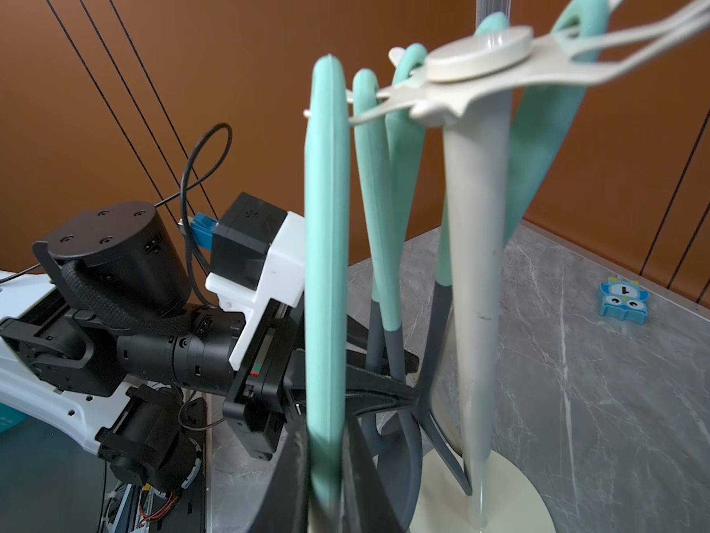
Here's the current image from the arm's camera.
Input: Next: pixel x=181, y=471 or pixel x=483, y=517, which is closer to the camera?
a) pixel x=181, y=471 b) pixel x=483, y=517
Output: b
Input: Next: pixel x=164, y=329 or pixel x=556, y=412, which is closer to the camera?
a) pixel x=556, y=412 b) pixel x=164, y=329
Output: b
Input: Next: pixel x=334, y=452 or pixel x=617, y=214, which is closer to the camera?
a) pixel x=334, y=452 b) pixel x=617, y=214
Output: a
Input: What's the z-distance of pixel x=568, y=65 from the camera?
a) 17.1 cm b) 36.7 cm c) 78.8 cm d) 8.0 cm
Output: d
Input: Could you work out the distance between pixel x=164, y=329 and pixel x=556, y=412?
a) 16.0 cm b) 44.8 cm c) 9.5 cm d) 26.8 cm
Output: b
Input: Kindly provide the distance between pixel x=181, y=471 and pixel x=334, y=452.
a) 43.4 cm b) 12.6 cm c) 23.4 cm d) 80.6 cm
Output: a
